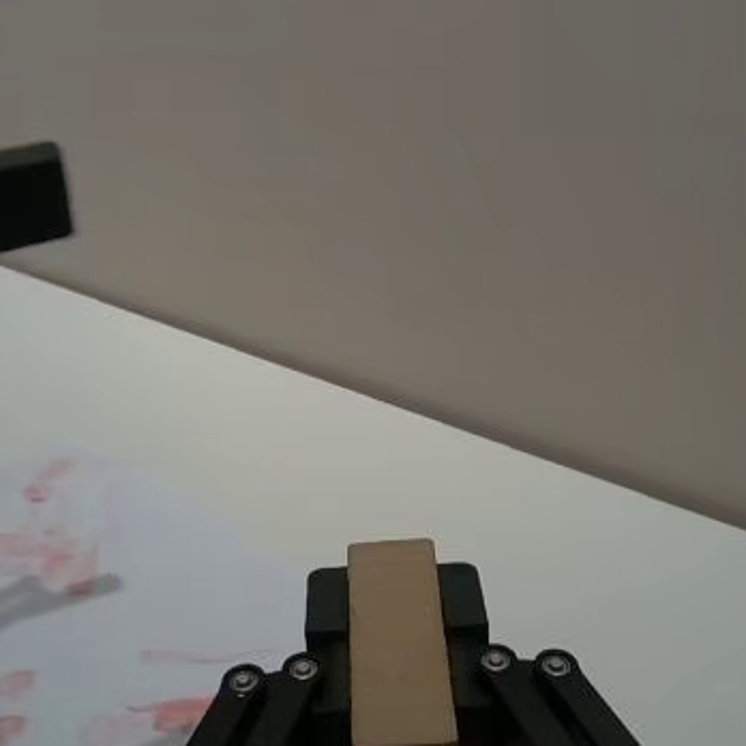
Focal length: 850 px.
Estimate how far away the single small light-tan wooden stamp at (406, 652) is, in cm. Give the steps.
Real span ≈ 1.6 cm
Edge pixels: (351, 656), (447, 650)
Apparent span = √((447 - 351)² + (656 - 650)²) = 96 px
Depth = focal length × real span / apparent span = 850 × 1.6 / 96 = 14.2 cm
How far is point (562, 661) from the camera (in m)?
0.140
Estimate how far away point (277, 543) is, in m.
0.369
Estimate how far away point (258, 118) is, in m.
0.440
